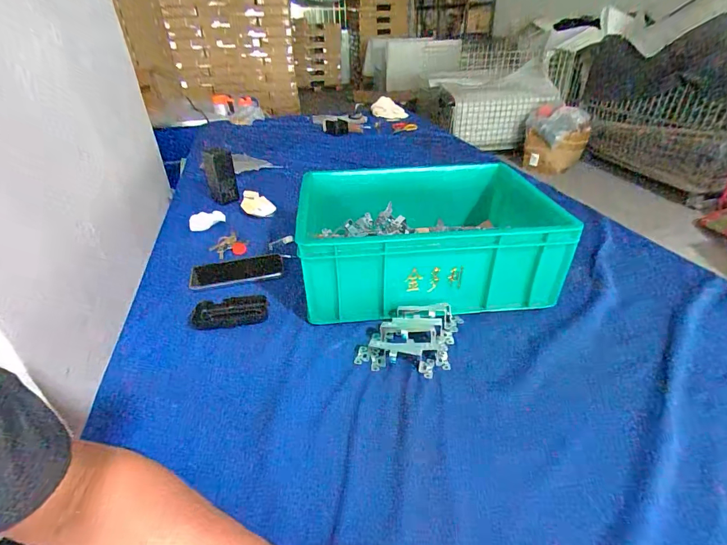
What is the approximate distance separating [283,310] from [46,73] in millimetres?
959

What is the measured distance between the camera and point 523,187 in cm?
75.5

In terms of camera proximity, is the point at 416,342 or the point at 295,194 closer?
the point at 416,342

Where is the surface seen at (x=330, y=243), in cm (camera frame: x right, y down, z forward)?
(-4.4, -3.9, 50.7)

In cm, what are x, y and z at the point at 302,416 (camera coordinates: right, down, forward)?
(-8.1, 19.0, 50.6)

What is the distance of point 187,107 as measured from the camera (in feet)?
6.958

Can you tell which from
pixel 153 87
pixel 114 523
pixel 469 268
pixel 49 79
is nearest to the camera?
pixel 114 523

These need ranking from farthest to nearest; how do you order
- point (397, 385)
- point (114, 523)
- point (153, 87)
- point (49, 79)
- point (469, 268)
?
1. point (153, 87)
2. point (49, 79)
3. point (469, 268)
4. point (397, 385)
5. point (114, 523)

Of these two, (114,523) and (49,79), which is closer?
(114,523)

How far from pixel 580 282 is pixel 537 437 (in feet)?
1.048

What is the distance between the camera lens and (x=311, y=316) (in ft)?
1.904

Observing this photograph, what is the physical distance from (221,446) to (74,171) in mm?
963

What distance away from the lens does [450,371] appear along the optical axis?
51.3 cm

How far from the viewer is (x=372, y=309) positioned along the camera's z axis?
0.589 m

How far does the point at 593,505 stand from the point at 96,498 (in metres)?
0.453

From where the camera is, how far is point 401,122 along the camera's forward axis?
1.696 meters

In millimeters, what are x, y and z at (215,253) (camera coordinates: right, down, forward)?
(-300, -38, 777)

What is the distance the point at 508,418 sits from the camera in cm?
46.9

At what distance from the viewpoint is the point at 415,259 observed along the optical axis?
54.0 cm

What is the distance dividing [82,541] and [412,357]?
370 millimetres

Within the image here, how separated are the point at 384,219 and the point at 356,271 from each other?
0.582 ft

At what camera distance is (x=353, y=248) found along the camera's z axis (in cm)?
51.7
